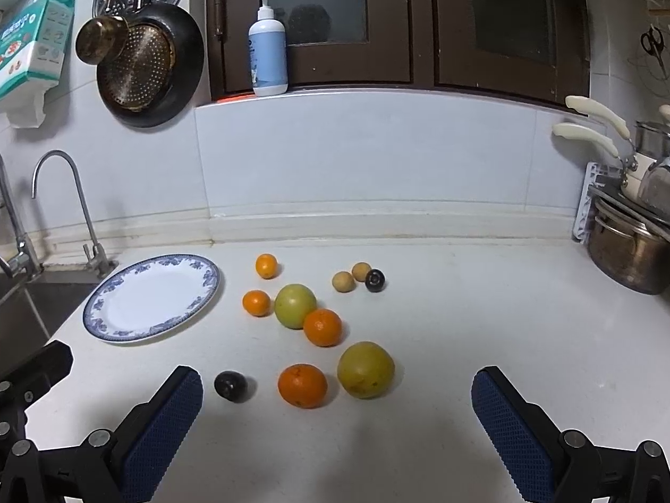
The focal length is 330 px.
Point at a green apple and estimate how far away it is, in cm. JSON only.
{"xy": [295, 304], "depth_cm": 34.4}
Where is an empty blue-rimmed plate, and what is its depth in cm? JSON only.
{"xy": [119, 323], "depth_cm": 36.2}
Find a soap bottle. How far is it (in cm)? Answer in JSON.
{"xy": [268, 48], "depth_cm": 41.8}
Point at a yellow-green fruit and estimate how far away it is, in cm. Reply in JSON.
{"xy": [366, 369], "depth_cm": 25.5}
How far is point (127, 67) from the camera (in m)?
0.375
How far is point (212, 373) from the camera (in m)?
0.301
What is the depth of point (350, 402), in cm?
27.2
